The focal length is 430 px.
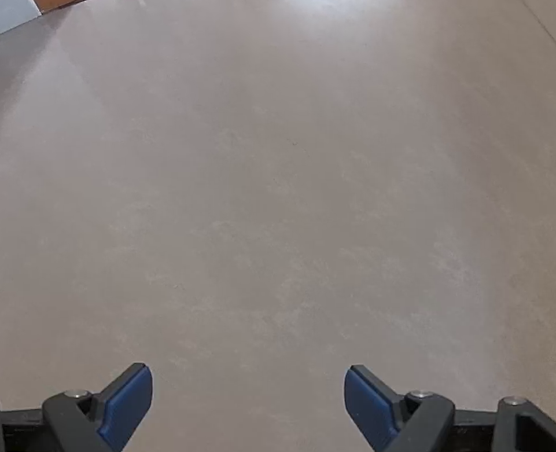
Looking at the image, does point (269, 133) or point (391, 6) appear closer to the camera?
point (269, 133)

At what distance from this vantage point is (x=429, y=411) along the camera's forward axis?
8.8 centimetres

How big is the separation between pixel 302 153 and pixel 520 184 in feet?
0.513

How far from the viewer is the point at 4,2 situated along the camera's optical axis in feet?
1.404

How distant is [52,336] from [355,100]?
0.273 m

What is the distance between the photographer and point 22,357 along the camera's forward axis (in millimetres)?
250

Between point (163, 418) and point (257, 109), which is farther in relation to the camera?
point (257, 109)

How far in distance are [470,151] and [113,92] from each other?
11.62 inches

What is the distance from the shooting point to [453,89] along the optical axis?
322 millimetres

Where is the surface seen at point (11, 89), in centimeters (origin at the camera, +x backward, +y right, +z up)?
(-39.4, -27.8, 15.6)

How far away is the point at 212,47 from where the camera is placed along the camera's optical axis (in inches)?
14.68

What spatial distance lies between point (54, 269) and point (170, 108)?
155mm

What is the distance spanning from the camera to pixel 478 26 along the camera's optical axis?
1.192 ft

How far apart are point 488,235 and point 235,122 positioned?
0.195 m

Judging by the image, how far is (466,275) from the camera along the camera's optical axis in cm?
24.9

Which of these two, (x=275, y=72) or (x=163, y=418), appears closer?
(x=163, y=418)

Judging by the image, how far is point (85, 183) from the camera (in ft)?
1.027

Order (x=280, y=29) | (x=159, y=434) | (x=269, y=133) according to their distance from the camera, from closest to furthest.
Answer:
(x=159, y=434)
(x=269, y=133)
(x=280, y=29)

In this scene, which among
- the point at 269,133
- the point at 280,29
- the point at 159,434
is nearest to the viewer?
the point at 159,434

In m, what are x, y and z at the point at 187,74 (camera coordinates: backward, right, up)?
(-0.358, -0.075, 0.132)

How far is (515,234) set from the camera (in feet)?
0.849

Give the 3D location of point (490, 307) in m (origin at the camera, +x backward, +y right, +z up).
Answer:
(-0.238, 0.127, -0.044)

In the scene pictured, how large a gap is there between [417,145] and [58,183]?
0.271m
